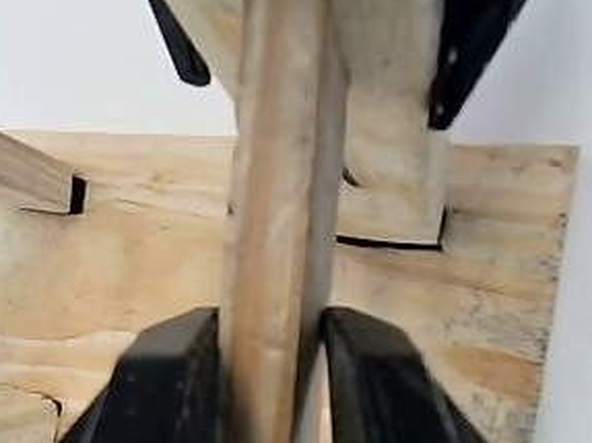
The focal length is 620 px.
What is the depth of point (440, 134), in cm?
11.4
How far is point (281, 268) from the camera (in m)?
0.081
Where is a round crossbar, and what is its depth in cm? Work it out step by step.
Position in the image: (277, 320)
Opposite edges: (219, 330), (314, 336)
Apparent size = sqrt((314 - 219)^2 + (336 - 330)^2) = 95 px
Actual size ≈ 1.3 cm
Distance = focal length * actual size / apparent size = 620 * 1.3 / 95 = 8.5 cm
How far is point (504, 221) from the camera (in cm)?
17.7
